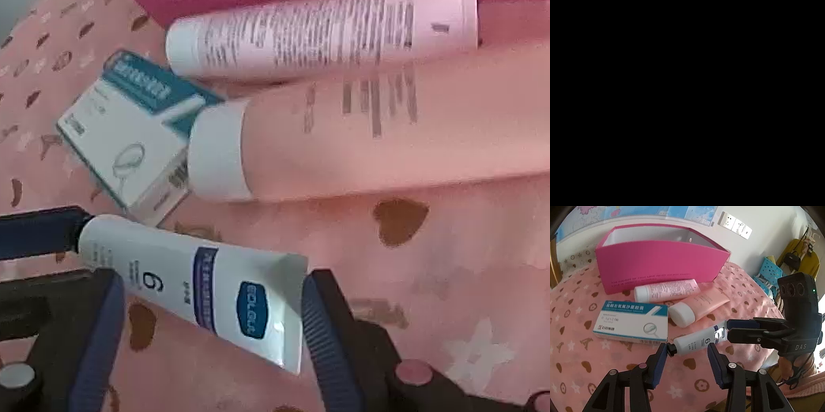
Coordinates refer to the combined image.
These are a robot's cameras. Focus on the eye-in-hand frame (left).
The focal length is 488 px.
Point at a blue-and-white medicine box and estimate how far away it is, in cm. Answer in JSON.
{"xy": [134, 130], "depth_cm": 23.3}
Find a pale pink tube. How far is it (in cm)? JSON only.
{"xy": [321, 29], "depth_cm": 19.2}
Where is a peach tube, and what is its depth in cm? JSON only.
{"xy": [451, 130], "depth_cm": 13.2}
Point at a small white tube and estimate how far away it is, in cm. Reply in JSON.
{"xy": [228, 296], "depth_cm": 13.0}
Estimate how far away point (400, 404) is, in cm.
6.9
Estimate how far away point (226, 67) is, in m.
0.224
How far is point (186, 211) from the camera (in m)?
0.206
